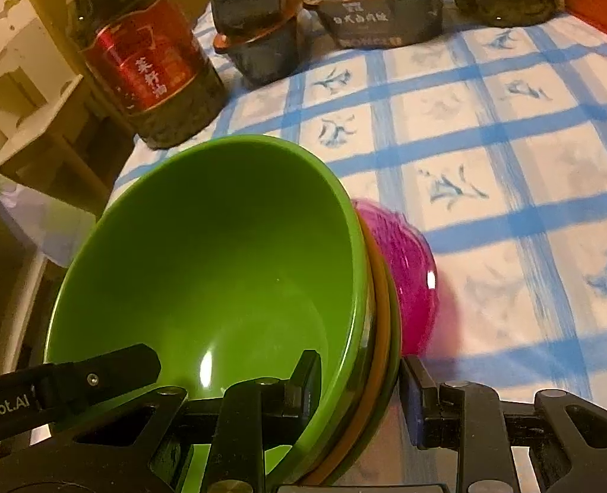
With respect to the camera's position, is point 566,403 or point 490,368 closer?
point 566,403

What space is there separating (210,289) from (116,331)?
1.85 inches

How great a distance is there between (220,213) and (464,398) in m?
0.128

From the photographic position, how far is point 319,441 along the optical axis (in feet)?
0.316

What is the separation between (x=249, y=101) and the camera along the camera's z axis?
24.33 inches

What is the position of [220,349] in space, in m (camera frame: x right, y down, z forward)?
(-0.037, 0.045, 0.192)

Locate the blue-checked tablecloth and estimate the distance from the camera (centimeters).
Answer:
(568, 203), 32.2 centimeters

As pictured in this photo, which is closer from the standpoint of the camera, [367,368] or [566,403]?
[566,403]

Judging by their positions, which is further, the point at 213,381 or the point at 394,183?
the point at 394,183

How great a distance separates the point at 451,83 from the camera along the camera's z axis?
0.469 m

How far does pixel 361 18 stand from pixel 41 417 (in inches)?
22.58

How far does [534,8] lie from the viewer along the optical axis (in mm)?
471

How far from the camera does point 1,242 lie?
98.2cm

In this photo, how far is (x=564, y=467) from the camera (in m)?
0.058

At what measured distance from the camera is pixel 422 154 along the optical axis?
1.379ft

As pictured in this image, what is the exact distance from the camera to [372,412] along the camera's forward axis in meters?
0.116

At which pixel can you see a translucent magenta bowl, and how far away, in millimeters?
(409, 262), 303 millimeters

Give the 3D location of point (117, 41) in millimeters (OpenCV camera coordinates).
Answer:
(-253, -270, 511)

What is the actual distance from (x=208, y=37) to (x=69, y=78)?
1.019 m
